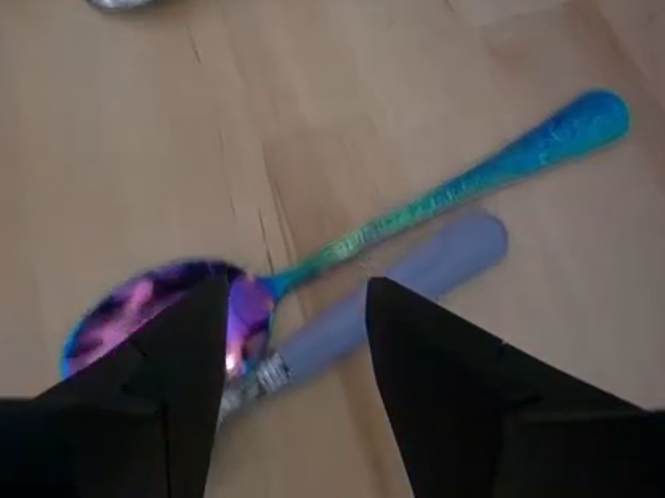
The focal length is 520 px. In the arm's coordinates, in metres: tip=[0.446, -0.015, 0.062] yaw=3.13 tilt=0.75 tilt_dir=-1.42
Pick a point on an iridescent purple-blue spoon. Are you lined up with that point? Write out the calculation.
Iridescent purple-blue spoon: pixel (133, 303)
Where the gripper would land if lowered vertically: (319, 345)
Offset right in the image ≈ -0.053 m
Offset up in the image ≈ 0.010 m
Image right, in the arm's axes = (cos(yaw), sin(yaw)) = (cos(3.13), sin(3.13)) = (-1.000, 0.012)
Image up, in the arm's axes = (-sin(yaw), cos(yaw)) = (-0.012, -1.000)
Move = offset right · image right + offset up · image up = -0.053 · (-1.000, 0.012) + 0.010 · (-0.012, -1.000) = (0.053, -0.011) m
New position = tip + move = (0.446, -0.015) + (0.053, -0.011) = (0.499, -0.026) m
Length of the move = √(0.053² + (-0.011)²) = 0.054 m
Lined up (within 0.02 m)? 0.054 ≥ 0.02, so no
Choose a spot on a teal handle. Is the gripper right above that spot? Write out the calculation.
Teal handle: pixel (497, 162)
Where the gripper would land if lowered vertically: (319, 345)
Offset right in the image ≈ 0.065 m
Offset up in the image ≈ 0.063 m
Image right, in the arm's axes = (cos(yaw), sin(yaw)) = (cos(3.13), sin(3.13)) = (-1.000, 0.012)
Image up, in the arm's axes = (-sin(yaw), cos(yaw)) = (-0.012, -1.000)
Move = offset right · image right + offset up · image up = 0.065 · (-1.000, 0.012) + 0.063 · (-0.012, -1.000) = (-0.066, -0.062) m
New position = tip + move = (0.446, -0.015) + (-0.066, -0.062) = (0.380, -0.077) m
Length of the move = √((-0.066)² + (-0.062)²) = 0.091 m
Lined up (within 0.02 m)? 0.091 ≥ 0.02, so no
